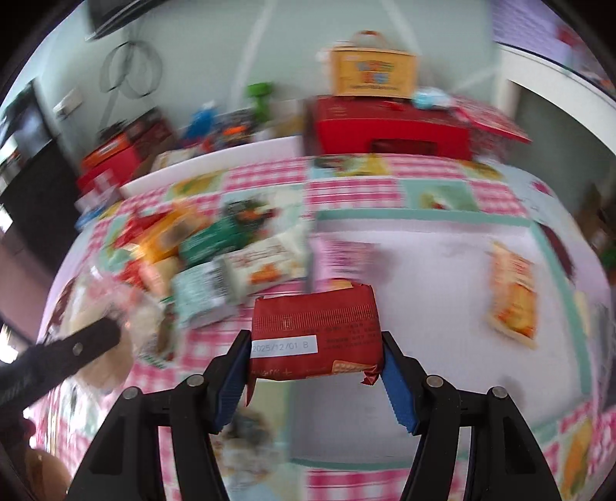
- Find an orange packet. Give the pixel, then the depth in centimeters.
- (514, 292), 14.6 centimetres
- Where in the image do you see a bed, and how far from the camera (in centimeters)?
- I can't find the bed in this picture.
- How far is the red snack packet at (316, 331) from where the picture was taken? Tell me briefly.
- Close to 10.3 centimetres.
- For this photo, is the spot at pixel (473, 321) or the spot at pixel (173, 274) closer to the camera? Answer in a sentence.
- That would be the spot at pixel (473, 321).
- Could you tell me how far apart the spot at pixel (279, 356) and the spot at pixel (282, 454) really are? Tell me briefly.
- About 11.3 centimetres, straight-line.
- Find the distance between the red box at (389, 127) and the camera. Answer in a sentence.
- The depth is 37.9 centimetres.
